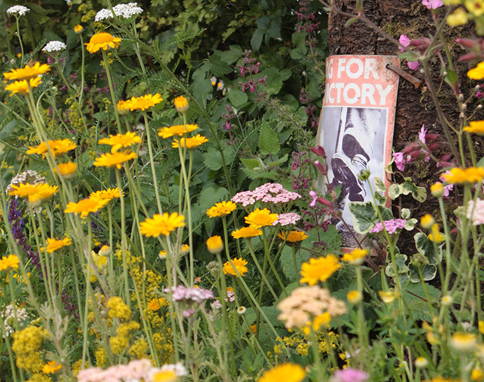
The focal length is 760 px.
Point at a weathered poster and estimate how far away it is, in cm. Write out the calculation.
Location: (357, 126)
Opposite edges: (346, 244), (365, 55)
Apparent span = sqrt((365 - 346)^2 + (244 - 55)^2) = 190 px
Real span ≈ 20.6 cm
Distance = focal length * real span / apparent span = 760 * 20.6 / 190 = 82.4 cm
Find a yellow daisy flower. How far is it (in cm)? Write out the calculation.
Location: (53, 147)
Opposite edges: (27, 151), (76, 145)
Apparent span = sqrt((76 - 27)^2 + (151 - 145)^2) = 49 px
Real span ≈ 4.5 cm
Distance = focal length * real span / apparent span = 760 * 4.5 / 49 = 69.8 cm
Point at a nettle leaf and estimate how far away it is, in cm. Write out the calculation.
Location: (268, 140)
Opposite edges: (263, 122), (272, 153)
Apparent span = sqrt((272 - 263)^2 + (153 - 122)^2) = 32 px
Real span ≈ 3.8 cm
Distance = focal length * real span / apparent span = 760 * 3.8 / 32 = 90.2 cm
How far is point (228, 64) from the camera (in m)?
1.16
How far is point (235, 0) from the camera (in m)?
1.18
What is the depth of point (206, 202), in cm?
98.3
